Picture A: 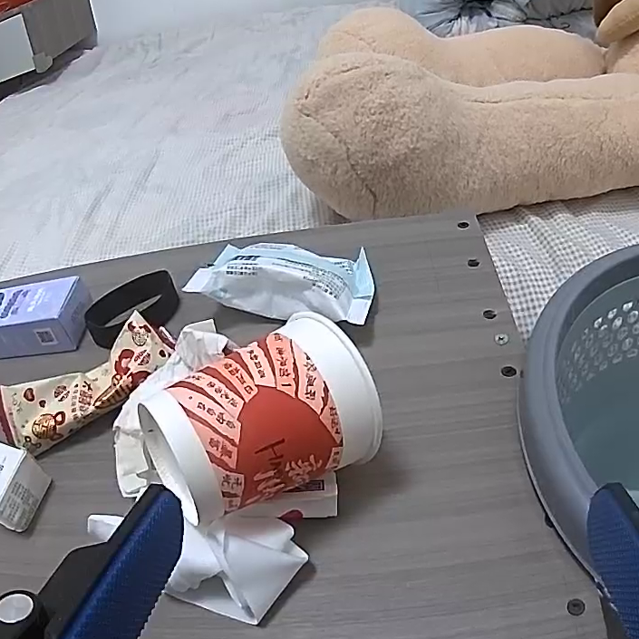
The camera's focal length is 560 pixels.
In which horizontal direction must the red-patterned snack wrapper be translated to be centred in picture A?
Right
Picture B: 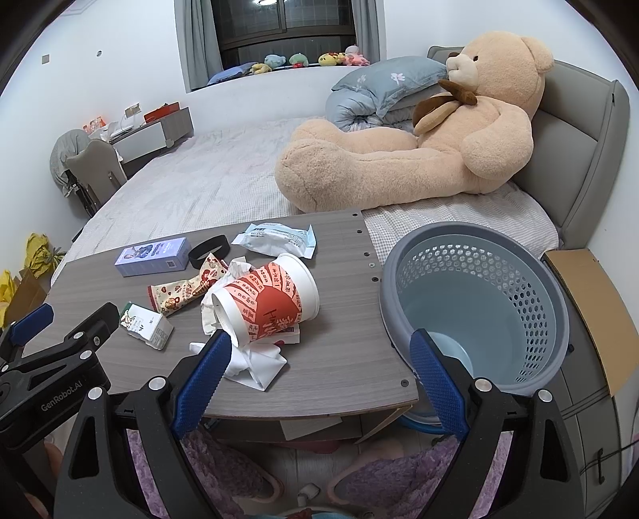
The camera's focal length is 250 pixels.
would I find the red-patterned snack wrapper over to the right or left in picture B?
Left
